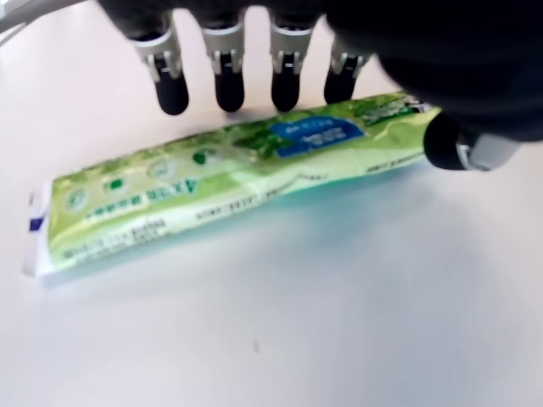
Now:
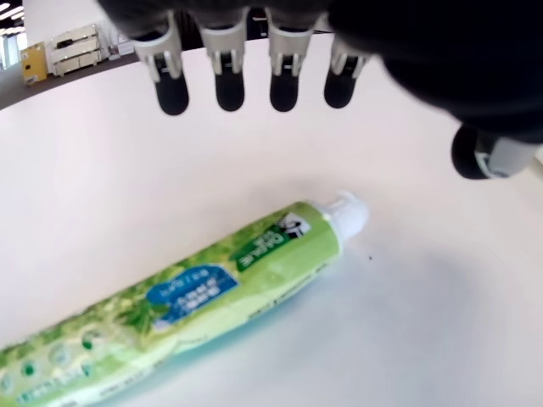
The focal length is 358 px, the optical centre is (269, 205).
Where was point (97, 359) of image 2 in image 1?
[207, 175]
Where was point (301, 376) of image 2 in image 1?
[402, 242]
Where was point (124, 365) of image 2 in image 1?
[236, 186]
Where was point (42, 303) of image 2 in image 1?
[135, 139]
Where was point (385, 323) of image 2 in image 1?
[477, 219]
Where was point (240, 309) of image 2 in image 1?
[362, 158]
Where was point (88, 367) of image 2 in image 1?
[194, 183]
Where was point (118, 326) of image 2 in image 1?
[238, 148]
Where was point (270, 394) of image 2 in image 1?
[371, 252]
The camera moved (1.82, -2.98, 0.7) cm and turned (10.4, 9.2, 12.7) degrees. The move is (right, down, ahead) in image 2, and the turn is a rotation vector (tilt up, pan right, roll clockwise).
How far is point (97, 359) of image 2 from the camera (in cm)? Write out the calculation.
Same point in image 1: (207, 175)
Lens distortion: too large to triangulate
Estimated depth: about 8.4 cm
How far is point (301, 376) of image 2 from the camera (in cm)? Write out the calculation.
Same point in image 1: (402, 242)
Lens distortion: too large to triangulate
Estimated depth: about 10.0 cm
